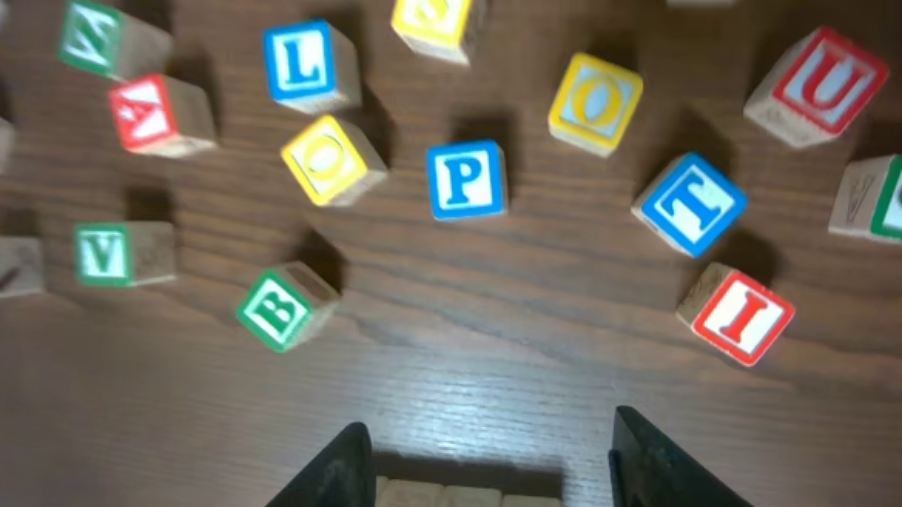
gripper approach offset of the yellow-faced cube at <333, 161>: 14.5 centimetres
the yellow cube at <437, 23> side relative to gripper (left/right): left
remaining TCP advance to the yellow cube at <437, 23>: 15.5 centimetres
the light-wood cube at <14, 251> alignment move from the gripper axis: left: 25.1 centimetres; down: 2.9 centimetres
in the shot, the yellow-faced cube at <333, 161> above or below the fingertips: above
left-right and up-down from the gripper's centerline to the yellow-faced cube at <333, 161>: left: 6.3 centimetres; up: 2.6 centimetres
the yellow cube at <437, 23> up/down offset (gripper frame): up: 8.0 centimetres
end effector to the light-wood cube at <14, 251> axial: 17.5 centimetres
